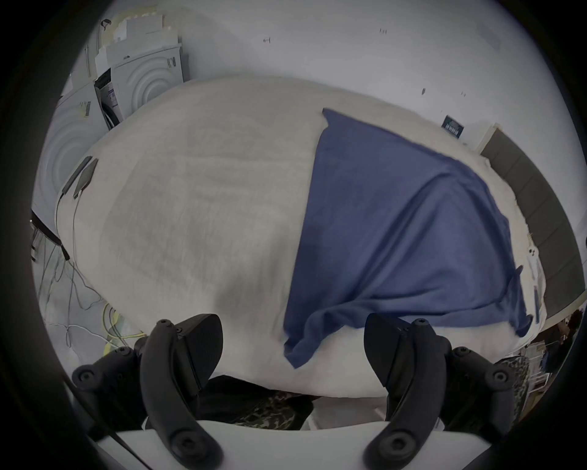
Between pixel <390, 281> and pixel <311, 363>, the object deeper in the scene is pixel <390, 281>.
distance from pixel <311, 363> to pixel <310, 357> is roughly 0.008 metres
Looking at pixel <360, 91> and pixel <273, 293>, the camera sits closer to pixel <273, 293>.
Measured from the camera, pixel <310, 357> is 0.124 metres away.
In camera coordinates, pixel <243, 148> has a depth of 0.256 metres.
Between pixel <390, 281> and pixel <360, 91>, the distance is 1.130 metres.
The estimated distance from pixel <308, 290> to pixel <243, 148> is 0.240 metres.
Measured from the camera, pixel <308, 290> is 0.152 metres away.
